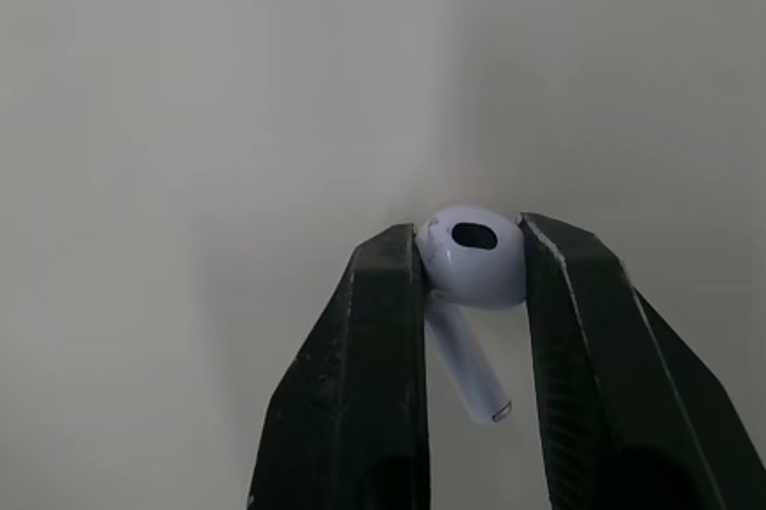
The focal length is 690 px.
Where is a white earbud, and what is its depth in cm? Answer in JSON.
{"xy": [472, 249], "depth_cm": 9.3}
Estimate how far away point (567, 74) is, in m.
0.10
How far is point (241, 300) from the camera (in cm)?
10.9
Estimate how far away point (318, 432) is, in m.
0.06
